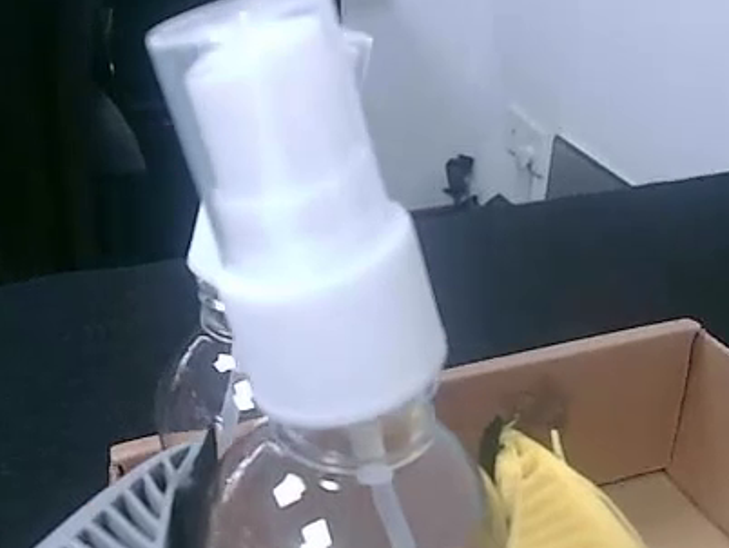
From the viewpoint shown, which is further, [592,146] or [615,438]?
[592,146]

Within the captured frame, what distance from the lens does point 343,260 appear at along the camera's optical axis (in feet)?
0.287

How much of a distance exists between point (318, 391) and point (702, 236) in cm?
34.0

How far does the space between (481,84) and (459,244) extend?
3.849ft

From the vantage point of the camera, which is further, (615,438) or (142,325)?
(142,325)

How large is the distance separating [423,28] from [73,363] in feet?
4.197

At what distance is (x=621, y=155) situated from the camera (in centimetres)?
112.8

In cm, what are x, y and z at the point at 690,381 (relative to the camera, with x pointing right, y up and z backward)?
(9.1, -3.0, -23.6)

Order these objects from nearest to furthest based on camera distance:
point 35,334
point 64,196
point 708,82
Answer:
point 35,334 < point 64,196 < point 708,82

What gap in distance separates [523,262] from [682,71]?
0.709 metres

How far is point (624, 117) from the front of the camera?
3.627 feet

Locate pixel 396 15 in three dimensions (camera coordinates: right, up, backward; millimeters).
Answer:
(56, 458, -1489)

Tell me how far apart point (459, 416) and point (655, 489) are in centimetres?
7.1

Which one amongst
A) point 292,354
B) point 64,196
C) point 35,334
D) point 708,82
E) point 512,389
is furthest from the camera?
point 708,82

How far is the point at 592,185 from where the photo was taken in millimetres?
1215

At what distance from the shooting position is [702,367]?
9.09 inches

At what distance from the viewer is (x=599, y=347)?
0.225 meters

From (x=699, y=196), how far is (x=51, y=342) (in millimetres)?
317

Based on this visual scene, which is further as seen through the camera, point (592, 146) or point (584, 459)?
point (592, 146)

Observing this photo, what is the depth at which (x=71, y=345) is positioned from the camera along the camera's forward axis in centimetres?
32.8

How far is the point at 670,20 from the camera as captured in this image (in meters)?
0.984

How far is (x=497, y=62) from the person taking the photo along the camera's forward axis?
1427 mm

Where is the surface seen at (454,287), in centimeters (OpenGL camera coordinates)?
(3.9, -0.6, -35.8)
